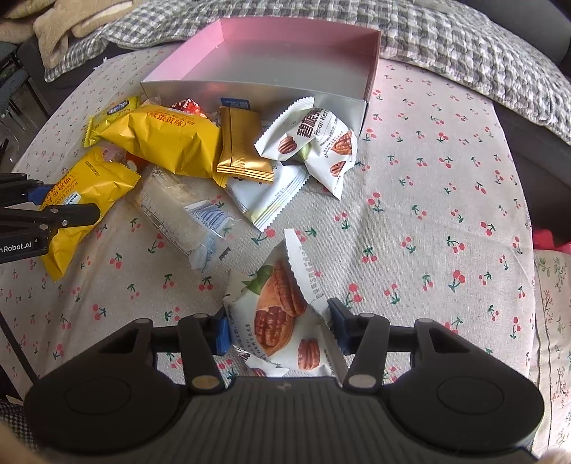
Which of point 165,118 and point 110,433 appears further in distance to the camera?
point 165,118

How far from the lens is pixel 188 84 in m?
0.227

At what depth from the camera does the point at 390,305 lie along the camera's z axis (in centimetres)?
16.7

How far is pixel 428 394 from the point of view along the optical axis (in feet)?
0.152

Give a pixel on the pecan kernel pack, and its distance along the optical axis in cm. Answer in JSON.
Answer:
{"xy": [282, 317], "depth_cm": 10.8}

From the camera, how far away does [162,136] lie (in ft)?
0.560

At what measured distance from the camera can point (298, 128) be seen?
0.573 ft

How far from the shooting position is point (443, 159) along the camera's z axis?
21.8cm

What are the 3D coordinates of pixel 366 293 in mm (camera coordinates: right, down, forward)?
(57, 34, 172)

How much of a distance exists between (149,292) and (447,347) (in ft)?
0.621

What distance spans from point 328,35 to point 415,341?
0.391m

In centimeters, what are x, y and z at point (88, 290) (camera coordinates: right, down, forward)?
(-16.8, 4.1, 18.3)

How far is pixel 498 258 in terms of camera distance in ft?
0.569

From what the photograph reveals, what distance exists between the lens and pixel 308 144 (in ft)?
0.600

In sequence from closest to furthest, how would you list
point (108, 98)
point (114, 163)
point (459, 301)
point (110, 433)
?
point (110, 433)
point (459, 301)
point (114, 163)
point (108, 98)

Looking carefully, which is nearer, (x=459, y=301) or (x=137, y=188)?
(x=459, y=301)

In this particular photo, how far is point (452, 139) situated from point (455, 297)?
17.5cm

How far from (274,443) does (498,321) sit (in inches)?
8.21
